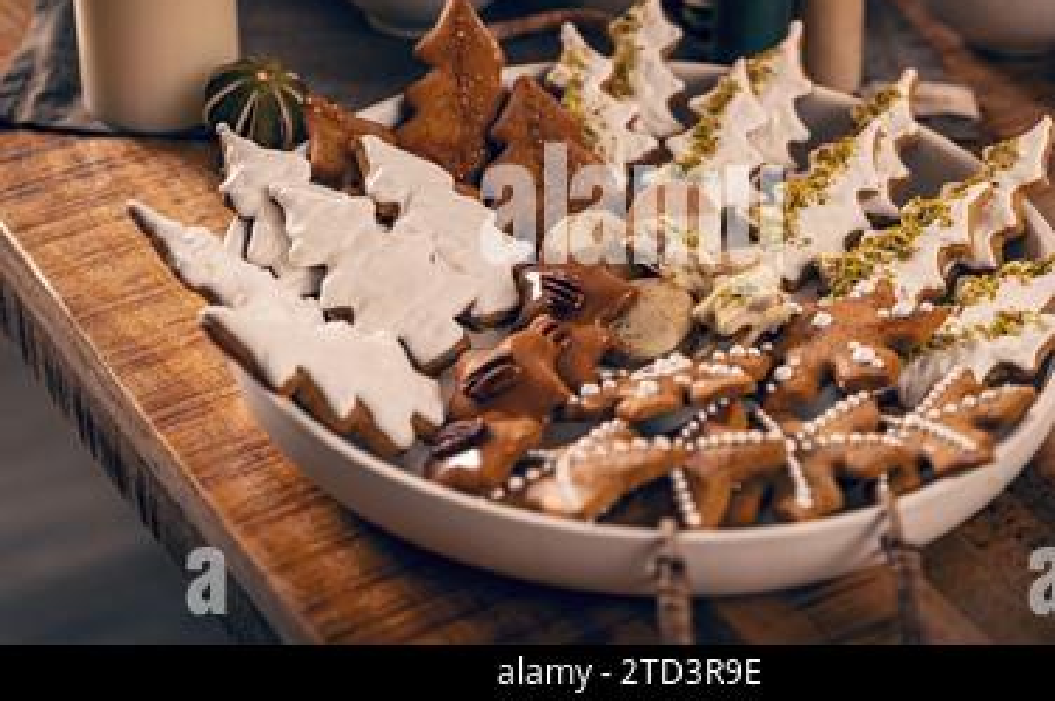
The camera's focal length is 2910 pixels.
What distance is there between the bowl of pastry @ (646, 309) and the gingerbread cookie @ (332, 374) in cm? 13.5 cm
What's the range from the camera to the white ceramic serving bowl @ (629, 550) in cm? 95.8 cm
How far is the gingerbread cookie @ (332, 374) from me, looking through this camera in cm? 99.2 cm
Could you estimate how far point (744, 18) is from the camera in cm? 125.3 cm
Find the depth of the bowl of pastry @ (646, 309). [cm] 107.1 cm
